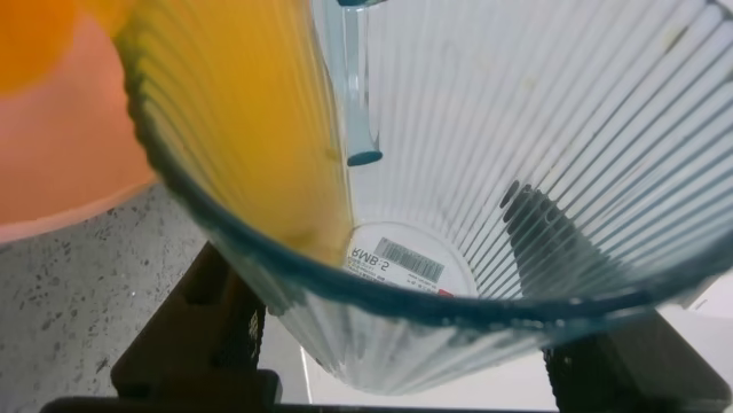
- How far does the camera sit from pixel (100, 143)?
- Roughly 0.085 metres
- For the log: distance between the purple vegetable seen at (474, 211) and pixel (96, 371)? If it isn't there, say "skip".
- skip
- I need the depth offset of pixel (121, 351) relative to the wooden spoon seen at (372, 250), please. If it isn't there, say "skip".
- skip
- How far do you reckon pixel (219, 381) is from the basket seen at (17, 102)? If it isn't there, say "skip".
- skip
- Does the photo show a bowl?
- Yep
